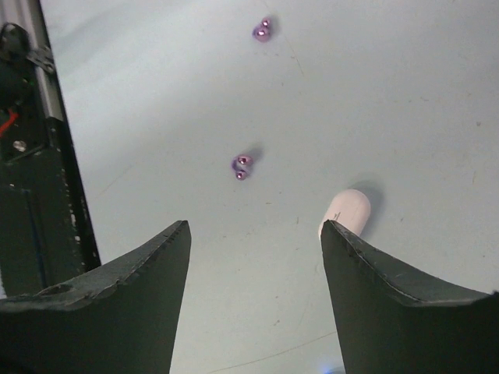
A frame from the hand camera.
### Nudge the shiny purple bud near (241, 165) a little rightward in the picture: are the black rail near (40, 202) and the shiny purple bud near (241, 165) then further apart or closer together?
further apart

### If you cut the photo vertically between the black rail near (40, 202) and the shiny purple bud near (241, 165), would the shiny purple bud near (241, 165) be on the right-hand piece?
yes

